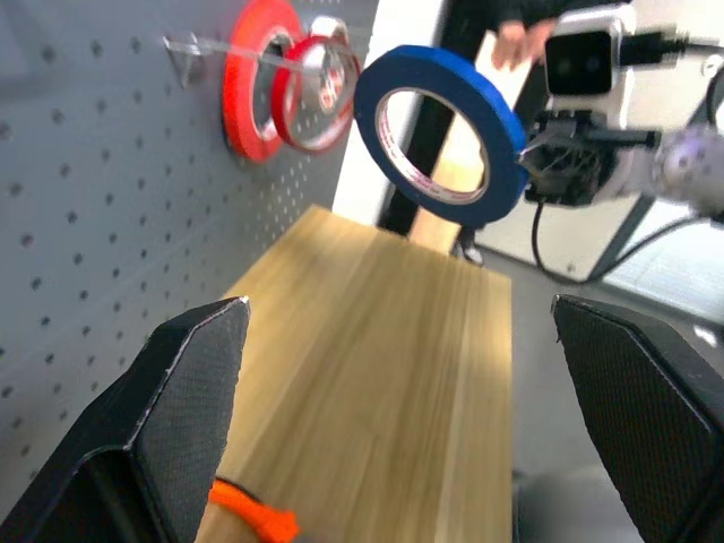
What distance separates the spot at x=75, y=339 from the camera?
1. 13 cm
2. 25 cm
2. 25 cm
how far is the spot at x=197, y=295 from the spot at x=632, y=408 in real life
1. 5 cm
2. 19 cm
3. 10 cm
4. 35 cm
4. 35 cm
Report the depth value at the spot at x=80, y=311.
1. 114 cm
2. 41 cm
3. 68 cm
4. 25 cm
4. 25 cm
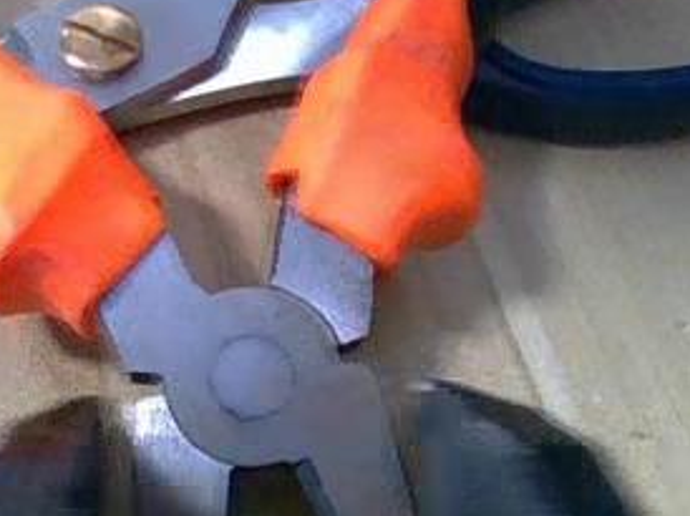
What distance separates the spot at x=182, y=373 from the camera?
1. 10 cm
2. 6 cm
1. 10 cm
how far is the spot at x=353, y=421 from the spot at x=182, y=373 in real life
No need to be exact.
2 cm
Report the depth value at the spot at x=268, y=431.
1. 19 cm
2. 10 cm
2. 10 cm
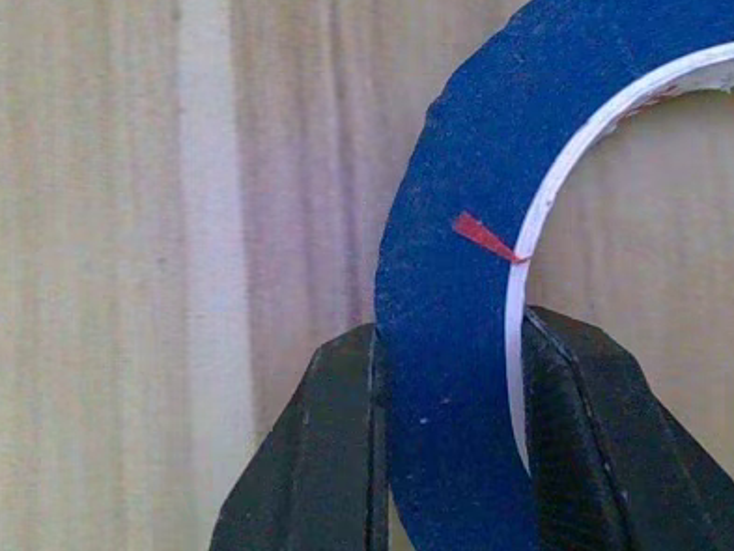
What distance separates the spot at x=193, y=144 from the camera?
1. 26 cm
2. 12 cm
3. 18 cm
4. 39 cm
2. 12 cm
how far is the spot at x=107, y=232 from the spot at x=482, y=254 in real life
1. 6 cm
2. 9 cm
1. 6 cm
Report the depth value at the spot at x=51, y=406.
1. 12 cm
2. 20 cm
1. 12 cm
